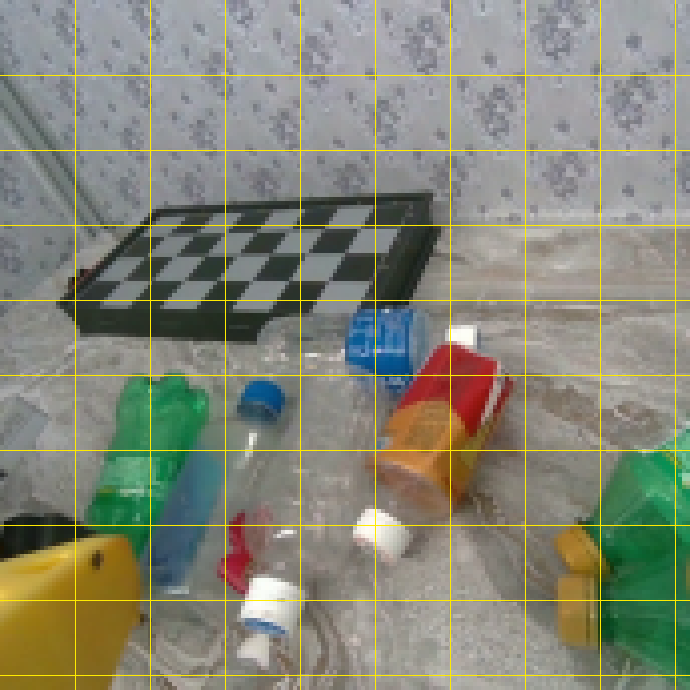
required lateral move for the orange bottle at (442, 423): Right
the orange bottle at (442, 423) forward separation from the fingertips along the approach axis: 20.2 centimeters
